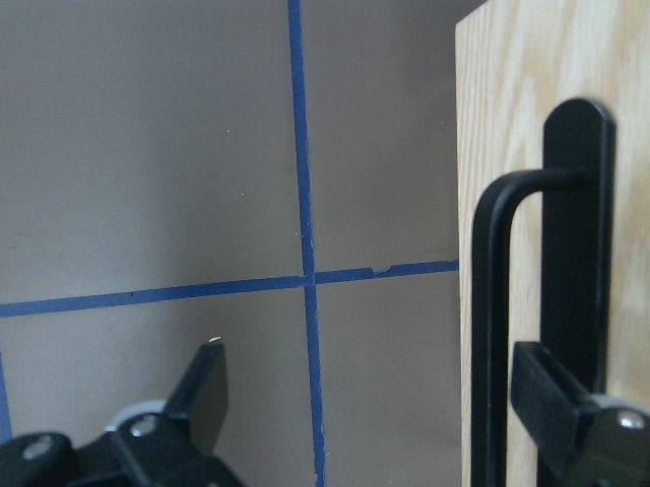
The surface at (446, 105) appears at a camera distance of 15.5 in.
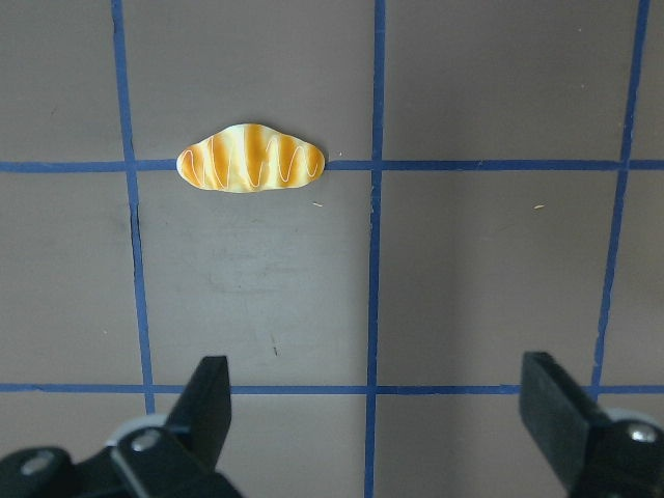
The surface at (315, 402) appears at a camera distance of 20.7 in.
